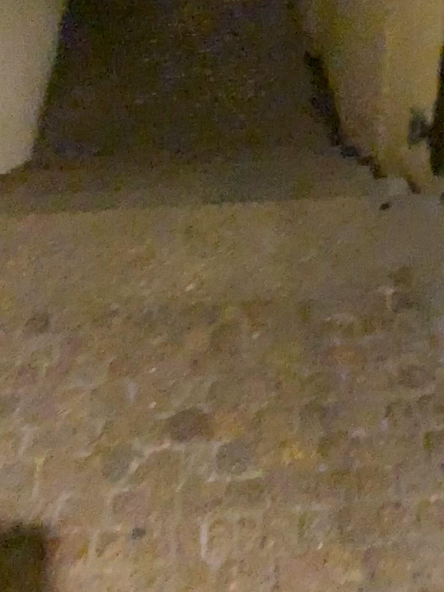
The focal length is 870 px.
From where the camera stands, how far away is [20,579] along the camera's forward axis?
1.35 meters

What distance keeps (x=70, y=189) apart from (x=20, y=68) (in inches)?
63.2

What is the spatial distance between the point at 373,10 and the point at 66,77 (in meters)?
2.01

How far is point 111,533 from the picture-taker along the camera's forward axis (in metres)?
1.39

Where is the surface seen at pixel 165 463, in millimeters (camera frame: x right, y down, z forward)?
(-93, 280, 1479)

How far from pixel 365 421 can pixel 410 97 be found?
1.13 meters

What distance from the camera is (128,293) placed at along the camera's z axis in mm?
1801

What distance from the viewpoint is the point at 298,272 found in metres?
1.81

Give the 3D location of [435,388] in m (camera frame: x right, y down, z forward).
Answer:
(0.38, 0.17, 1.55)

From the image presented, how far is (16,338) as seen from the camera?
173 centimetres

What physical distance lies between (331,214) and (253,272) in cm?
26

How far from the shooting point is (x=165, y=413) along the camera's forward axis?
1.56 metres

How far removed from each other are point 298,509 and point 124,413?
0.36 meters

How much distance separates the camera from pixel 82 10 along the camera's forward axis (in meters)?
5.00

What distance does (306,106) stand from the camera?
3.99m

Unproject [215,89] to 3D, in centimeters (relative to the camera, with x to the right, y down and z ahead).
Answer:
(-3, -99, 416)

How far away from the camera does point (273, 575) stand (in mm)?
1317
